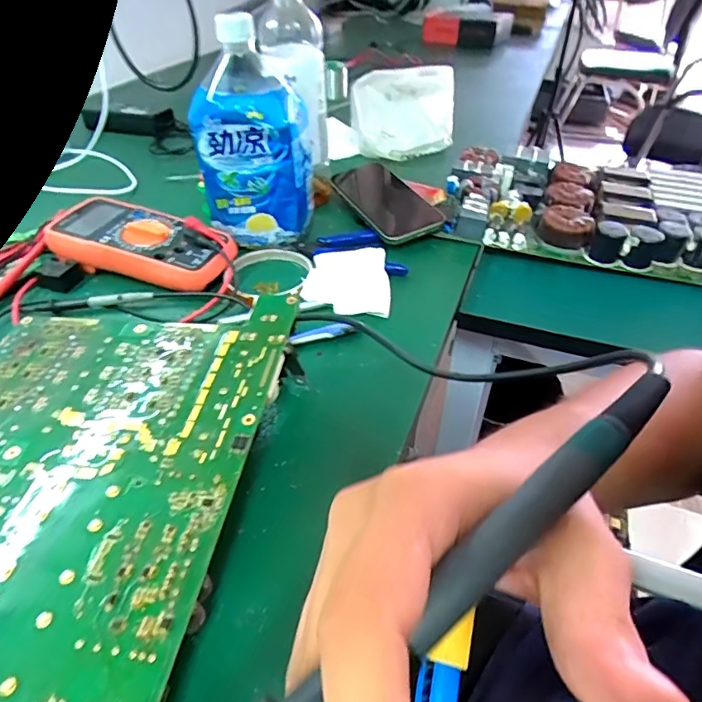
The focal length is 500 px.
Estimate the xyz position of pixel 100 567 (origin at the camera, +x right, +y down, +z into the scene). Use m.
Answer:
(-0.113, 0.098, 0.227)

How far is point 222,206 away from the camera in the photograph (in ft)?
1.63

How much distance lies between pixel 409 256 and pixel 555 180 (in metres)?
0.23

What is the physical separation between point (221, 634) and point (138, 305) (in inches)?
11.85

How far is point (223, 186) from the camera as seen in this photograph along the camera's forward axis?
1.581ft

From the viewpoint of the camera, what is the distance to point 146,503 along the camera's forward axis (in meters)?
0.25

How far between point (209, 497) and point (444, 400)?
387 millimetres

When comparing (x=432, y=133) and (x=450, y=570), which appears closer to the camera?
(x=450, y=570)

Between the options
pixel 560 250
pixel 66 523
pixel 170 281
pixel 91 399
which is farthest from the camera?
pixel 560 250

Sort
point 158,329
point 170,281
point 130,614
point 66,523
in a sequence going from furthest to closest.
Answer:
point 170,281
point 158,329
point 66,523
point 130,614

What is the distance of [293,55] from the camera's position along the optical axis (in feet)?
1.65

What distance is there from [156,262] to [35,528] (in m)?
0.27

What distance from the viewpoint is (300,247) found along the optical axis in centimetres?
50.6

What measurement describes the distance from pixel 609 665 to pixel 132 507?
21.7 centimetres

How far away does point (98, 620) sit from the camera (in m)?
0.21

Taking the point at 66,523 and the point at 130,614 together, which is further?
the point at 66,523

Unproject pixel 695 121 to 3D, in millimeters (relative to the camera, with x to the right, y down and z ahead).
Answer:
(1434, -955, 2098)

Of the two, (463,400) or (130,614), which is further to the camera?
(463,400)

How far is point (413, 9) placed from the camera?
1.84 meters

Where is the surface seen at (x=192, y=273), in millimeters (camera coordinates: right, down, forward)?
(-142, -69, 452)

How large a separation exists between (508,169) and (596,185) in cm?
10.0

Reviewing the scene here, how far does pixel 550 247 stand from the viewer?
51.5 centimetres

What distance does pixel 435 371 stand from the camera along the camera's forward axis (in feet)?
1.07
